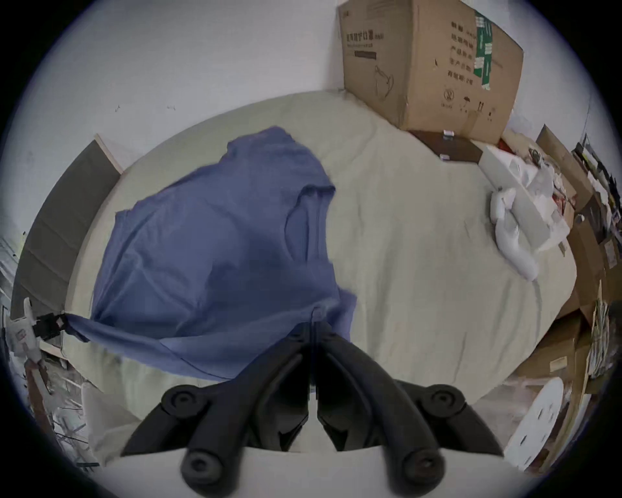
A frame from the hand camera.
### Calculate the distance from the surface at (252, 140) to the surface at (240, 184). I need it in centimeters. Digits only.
17.1

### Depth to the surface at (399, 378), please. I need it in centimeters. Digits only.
15.6

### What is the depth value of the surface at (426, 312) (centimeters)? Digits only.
18.9

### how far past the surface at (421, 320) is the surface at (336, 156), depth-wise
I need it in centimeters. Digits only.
16.7

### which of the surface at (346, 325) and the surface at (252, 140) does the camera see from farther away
surface at (252, 140)

